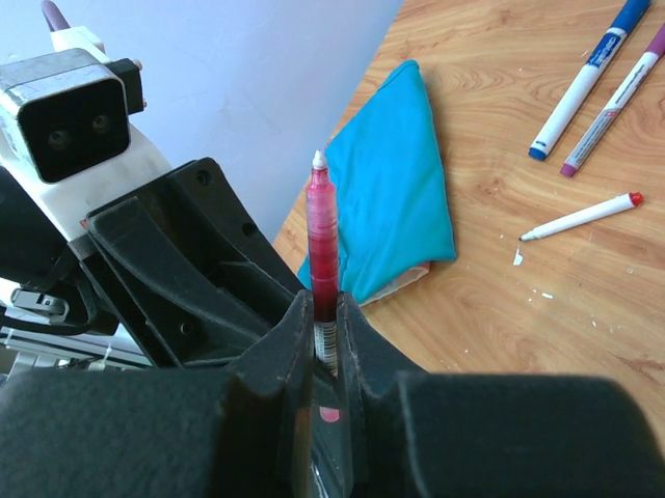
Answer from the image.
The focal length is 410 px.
Measured from the camera, point (365, 206) is 49.8 cm away.
Measured from the camera, point (658, 223) is 25.3 cm away.
Measured from the camera, point (294, 227) is 70.8 cm away.
Measured from the camera, point (391, 62) is 64.3 cm away.
Measured from the camera, point (123, 379) is 3.4 cm away.
Measured from the camera, point (125, 66) is 16.7 cm away.
Point (315, 22) and point (658, 223) sit about 63.5 cm from each other.
The distance separating point (365, 206) and point (391, 62) is roughly 29.1 cm.
